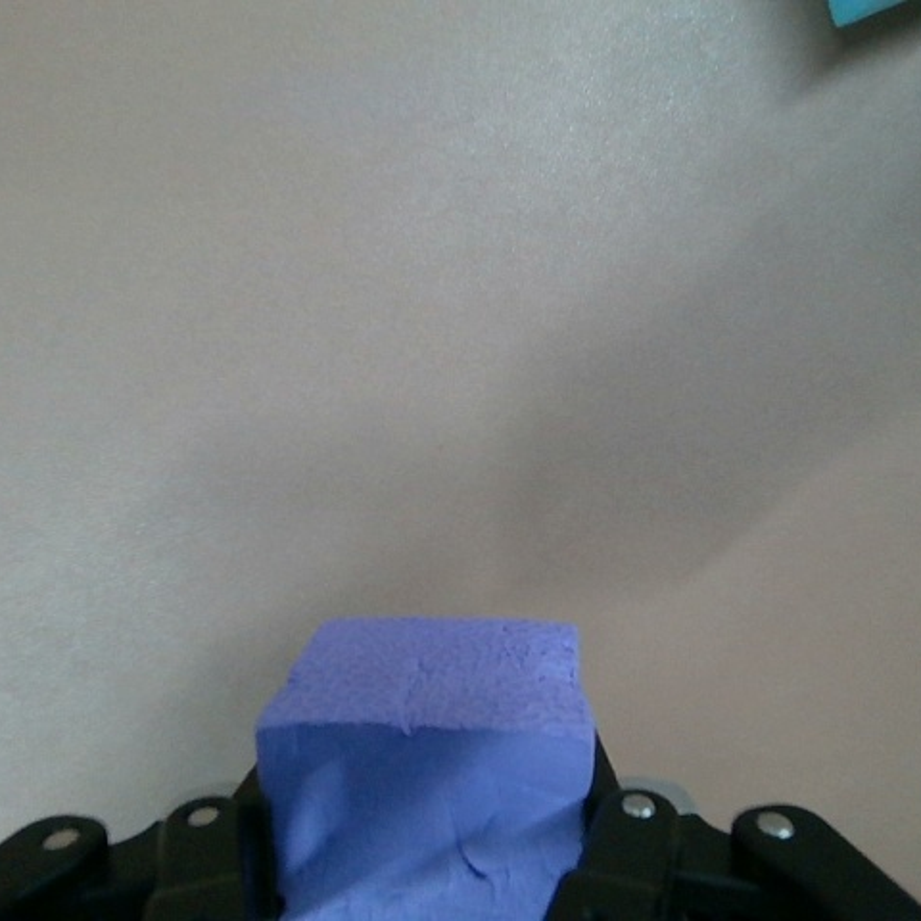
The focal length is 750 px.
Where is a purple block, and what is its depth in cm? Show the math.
Position in the image: (423, 747)
Opposite edges: (259, 769), (591, 769)
Span in the image = 591 - 259 = 332 px
Actual span ≈ 5.2 cm
Depth = focal length × actual span / span in the image = 750 × 5.2 / 332 = 11.7 cm
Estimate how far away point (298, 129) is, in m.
0.243
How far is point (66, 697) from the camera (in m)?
0.274
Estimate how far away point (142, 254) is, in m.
0.248
